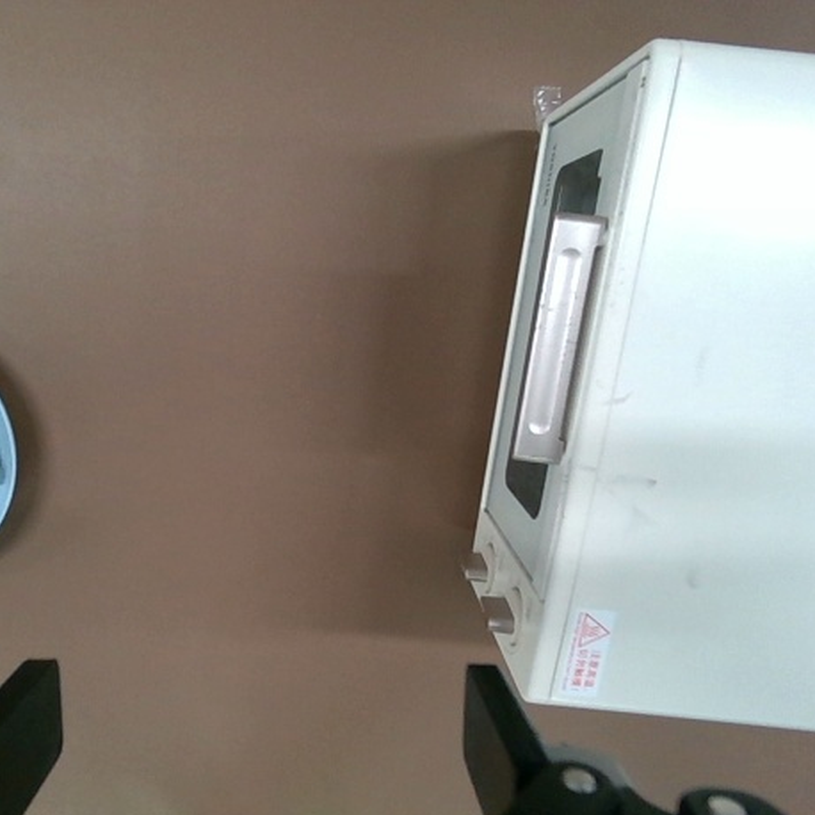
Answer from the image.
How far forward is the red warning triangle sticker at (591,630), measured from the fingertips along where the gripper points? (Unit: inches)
8.7 inches.
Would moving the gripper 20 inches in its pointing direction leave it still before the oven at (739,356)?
No.
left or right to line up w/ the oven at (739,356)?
Right.
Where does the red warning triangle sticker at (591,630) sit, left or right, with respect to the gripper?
Right.
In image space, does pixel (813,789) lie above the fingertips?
No.
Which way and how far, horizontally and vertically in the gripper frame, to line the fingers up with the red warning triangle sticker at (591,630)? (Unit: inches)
Right by 6.4 inches, down by 3.5 inches.
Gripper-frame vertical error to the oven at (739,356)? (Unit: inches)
Up by 2.5 inches.
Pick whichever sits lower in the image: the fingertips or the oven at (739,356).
The fingertips.
